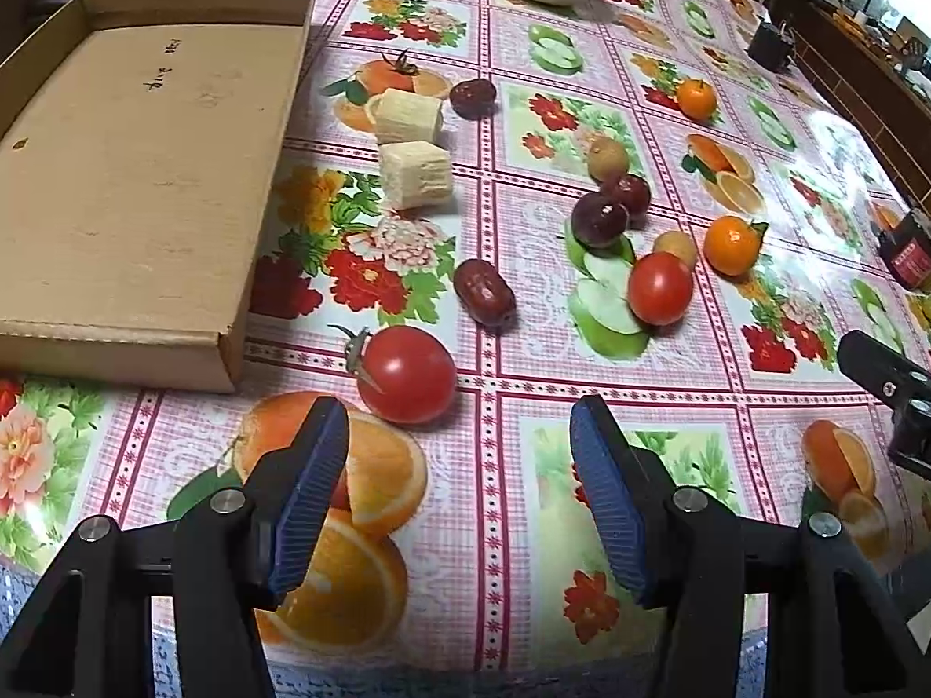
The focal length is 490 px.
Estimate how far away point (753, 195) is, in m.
0.314
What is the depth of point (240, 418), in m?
0.151
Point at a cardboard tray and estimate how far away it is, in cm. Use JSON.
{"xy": [78, 228], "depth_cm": 17.4}
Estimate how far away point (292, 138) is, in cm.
24.6
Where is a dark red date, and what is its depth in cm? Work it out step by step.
Position in the image: (488, 298)
Edges: (461, 262), (506, 323)
Size in pixels = sqrt((506 - 461)^2 + (323 - 262)^2) = 76 px
True size: about 3.1 cm
Depth = focal length * true size / size in pixels = 490 * 3.1 / 76 = 20.0 cm
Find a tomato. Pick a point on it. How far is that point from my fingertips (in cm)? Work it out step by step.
Where the fingertips would meet: at (457, 406), depth: about 13.1 cm
Tomato: at (405, 373), depth: about 14.9 cm
Ahead = object depth - fingertip depth = 14.9 - 13.1 = 1.8 cm
Right of the fingertips: about -1.6 cm
Down from the fingertips: about -0.6 cm
Straight-line distance = sqrt(ahead^2 + right^2 + down^2) = sqrt(1.8^2 + (-1.6)^2 + (-0.6)^2) = 2.5 cm
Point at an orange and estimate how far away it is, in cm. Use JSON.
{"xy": [348, 603], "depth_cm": 11.7}
